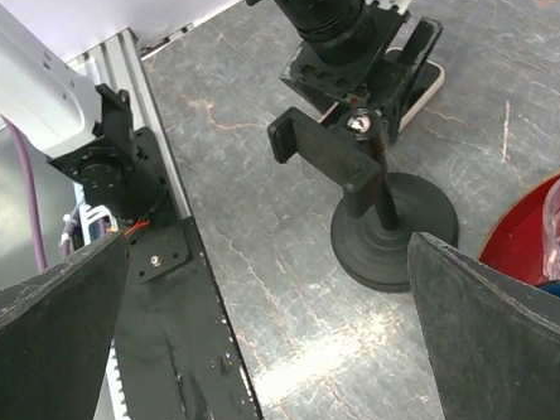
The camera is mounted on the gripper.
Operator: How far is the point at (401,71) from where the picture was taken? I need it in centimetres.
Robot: 40.2 centimetres
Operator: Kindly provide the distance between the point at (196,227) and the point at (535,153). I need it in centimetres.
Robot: 33.6 centimetres
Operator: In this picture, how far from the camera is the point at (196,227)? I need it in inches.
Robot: 20.6 inches
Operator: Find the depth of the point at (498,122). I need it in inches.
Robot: 18.3 inches
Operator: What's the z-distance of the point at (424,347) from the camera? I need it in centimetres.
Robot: 40.2 centimetres
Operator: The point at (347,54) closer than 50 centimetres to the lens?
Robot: Yes
